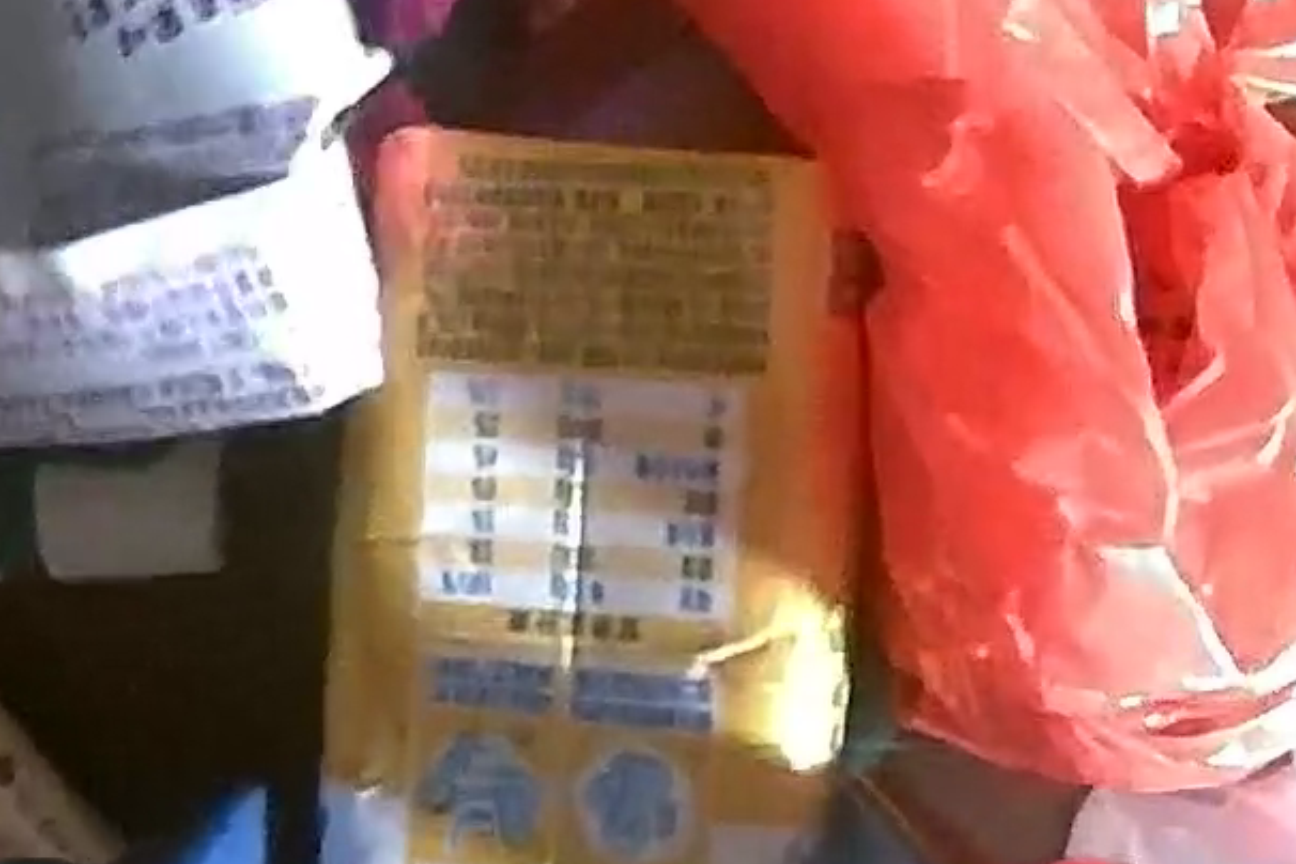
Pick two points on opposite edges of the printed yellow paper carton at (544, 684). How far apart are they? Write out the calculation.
Physical size ≈ 5.0 cm
Edge pixels: (328, 673), (849, 701)
Size in the image = √((849 - 328)² + (701 - 673)²) = 522 px
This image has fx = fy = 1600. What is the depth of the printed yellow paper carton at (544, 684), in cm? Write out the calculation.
Distance from the camera = focal length × physical size / size in the image = 1600 × 5.0 / 522 = 15.3 cm
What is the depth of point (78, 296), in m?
0.130
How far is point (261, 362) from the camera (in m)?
0.133
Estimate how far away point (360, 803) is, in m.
0.149
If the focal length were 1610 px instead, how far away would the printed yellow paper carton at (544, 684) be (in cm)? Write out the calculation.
Distance from the camera = focal length × physical size / size in the image = 1610 × 5.0 / 522 = 15.4 cm
